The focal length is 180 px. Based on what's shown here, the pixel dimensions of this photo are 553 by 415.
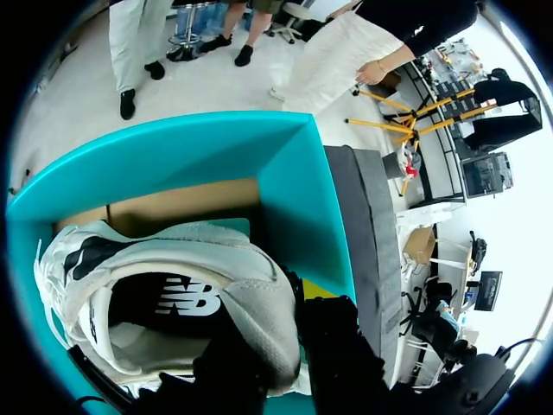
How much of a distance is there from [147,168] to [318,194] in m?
0.138

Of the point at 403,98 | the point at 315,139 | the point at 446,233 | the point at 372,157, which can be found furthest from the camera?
the point at 446,233

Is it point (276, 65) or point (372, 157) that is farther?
point (276, 65)

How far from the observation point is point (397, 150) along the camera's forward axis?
1301mm

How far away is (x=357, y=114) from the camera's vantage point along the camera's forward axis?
5.112 ft

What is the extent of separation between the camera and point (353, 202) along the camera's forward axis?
0.319m

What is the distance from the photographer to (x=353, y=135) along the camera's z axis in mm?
1477

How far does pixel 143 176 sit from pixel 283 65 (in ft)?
5.566

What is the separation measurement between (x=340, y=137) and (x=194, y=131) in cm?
150.8

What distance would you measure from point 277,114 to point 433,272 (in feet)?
9.943

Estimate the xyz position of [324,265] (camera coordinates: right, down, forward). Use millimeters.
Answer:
(27, 42, 137)

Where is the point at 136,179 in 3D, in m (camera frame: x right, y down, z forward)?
(-0.140, -0.030, 0.119)

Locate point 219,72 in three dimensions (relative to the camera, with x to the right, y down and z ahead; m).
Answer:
(-0.525, -1.049, 0.979)

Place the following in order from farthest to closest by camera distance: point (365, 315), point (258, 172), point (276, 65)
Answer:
point (276, 65), point (365, 315), point (258, 172)

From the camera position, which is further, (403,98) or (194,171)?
(403,98)

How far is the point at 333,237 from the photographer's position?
0.120m

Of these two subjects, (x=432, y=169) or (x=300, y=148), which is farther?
(x=432, y=169)

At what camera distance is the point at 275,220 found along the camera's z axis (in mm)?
203

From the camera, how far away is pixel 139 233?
0.160m

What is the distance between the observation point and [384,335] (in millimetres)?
343

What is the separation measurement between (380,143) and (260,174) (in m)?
1.894

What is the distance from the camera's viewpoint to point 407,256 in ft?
5.352

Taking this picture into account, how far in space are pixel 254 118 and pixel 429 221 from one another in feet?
6.082
